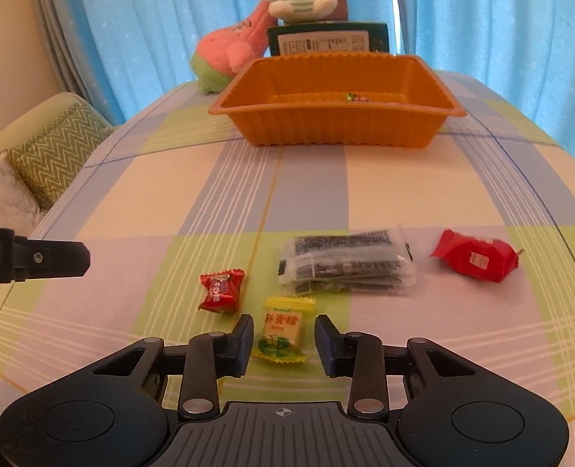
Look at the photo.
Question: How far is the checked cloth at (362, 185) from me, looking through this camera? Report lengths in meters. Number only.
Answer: 0.263

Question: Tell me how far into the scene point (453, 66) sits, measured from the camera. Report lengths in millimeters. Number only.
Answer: 612

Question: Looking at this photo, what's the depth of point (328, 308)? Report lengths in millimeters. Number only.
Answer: 177

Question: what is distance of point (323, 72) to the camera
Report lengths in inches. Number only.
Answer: 15.9

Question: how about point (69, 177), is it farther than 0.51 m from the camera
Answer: yes

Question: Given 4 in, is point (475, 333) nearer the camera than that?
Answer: no

